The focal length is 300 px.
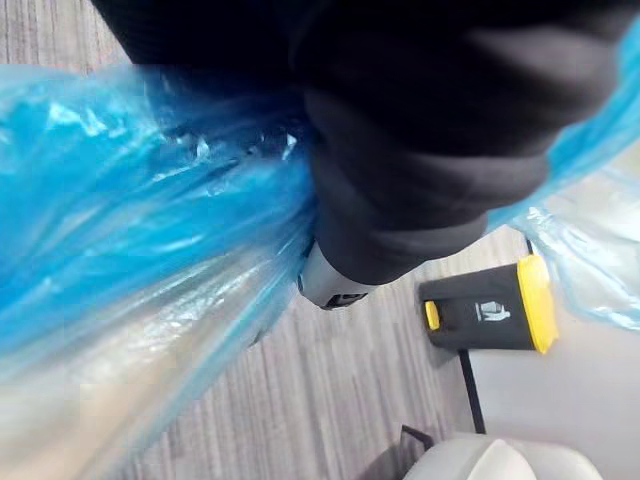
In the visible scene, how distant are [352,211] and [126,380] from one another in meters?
0.097

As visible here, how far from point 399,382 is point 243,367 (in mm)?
686

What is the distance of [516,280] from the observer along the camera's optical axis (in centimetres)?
120.9

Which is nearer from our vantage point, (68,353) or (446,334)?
(68,353)

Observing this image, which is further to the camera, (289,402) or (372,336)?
(372,336)

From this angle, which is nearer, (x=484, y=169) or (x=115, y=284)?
(x=484, y=169)

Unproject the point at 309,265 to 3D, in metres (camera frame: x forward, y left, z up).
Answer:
(0.103, 0.006, -0.006)

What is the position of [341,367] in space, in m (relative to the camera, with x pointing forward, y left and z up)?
(0.956, -0.042, -0.379)

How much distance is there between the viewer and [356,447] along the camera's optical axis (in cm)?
94.0

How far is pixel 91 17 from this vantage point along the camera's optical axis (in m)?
0.596

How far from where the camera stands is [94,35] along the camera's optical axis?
1.946ft

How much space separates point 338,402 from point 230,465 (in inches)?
13.96

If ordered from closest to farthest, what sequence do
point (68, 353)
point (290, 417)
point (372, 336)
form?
point (68, 353), point (290, 417), point (372, 336)

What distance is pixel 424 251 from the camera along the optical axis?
3.52 inches

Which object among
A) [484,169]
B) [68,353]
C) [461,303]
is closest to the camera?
[484,169]

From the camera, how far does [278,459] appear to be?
29.88 inches

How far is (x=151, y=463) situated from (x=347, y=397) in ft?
1.822

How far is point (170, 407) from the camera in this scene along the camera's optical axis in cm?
12.7

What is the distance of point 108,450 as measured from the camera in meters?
0.106

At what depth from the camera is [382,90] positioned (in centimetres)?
6.1

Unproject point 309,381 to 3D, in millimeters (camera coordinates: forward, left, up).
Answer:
(865, 54, -383)

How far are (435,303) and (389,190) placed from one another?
4.914 ft

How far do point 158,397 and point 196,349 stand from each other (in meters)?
0.023
